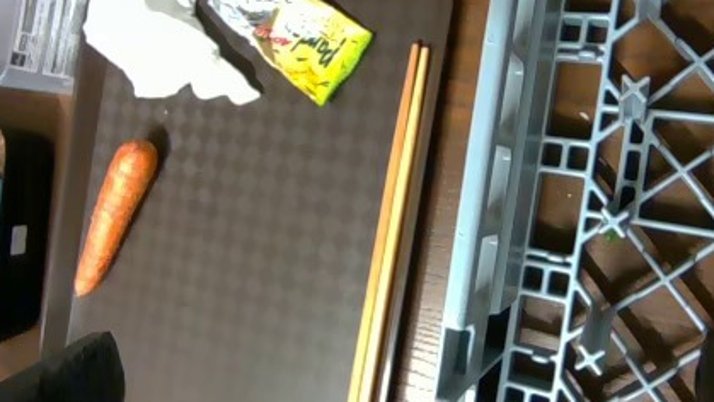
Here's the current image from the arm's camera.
From the viewpoint of this photo, the spot at x=644, y=331 is 0.276 m away.
Measured from the camera, the farther of the spot at x=552, y=213 and the spot at x=365, y=368 is the spot at x=365, y=368.
Along the camera's viewing axis, the spot at x=459, y=58 is 0.322 m out.
The spot at x=459, y=58 and the spot at x=552, y=213 are 0.107 m apart.
Taking depth into account, the spot at x=300, y=382 and the spot at x=334, y=244 are 0.095 m apart.
The spot at x=418, y=19 is at a depth of 0.331 m.
